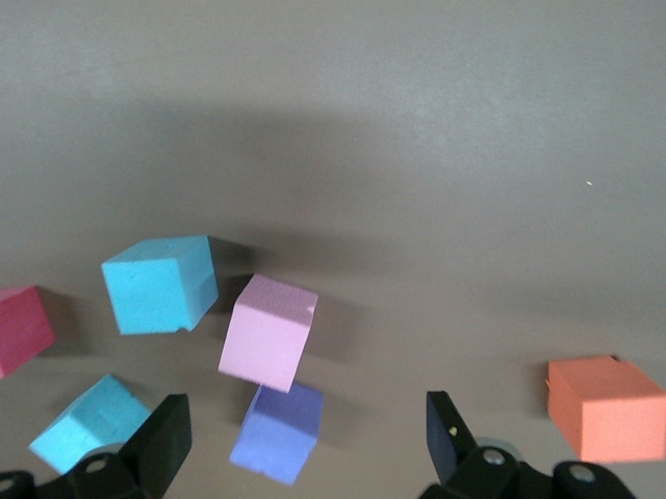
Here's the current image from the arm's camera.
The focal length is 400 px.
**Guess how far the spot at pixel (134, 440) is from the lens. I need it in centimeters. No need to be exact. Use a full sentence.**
The spot at pixel (134, 440) appears at a camera distance of 12 centimetres.

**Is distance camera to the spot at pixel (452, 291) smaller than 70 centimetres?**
yes

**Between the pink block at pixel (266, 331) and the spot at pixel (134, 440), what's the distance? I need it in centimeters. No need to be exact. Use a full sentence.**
Between the pink block at pixel (266, 331) and the spot at pixel (134, 440), the distance is 19 centimetres.

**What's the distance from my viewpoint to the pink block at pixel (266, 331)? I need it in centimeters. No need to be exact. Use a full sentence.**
From the lens, the pink block at pixel (266, 331) is about 30 centimetres away.

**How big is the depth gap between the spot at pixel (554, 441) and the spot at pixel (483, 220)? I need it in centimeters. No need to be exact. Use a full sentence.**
Taking the spot at pixel (483, 220) as the reference, the spot at pixel (554, 441) is farther away by 6 centimetres.

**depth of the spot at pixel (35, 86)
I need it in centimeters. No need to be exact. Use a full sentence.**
Along the camera's viewing axis, the spot at pixel (35, 86) is 32 centimetres out.

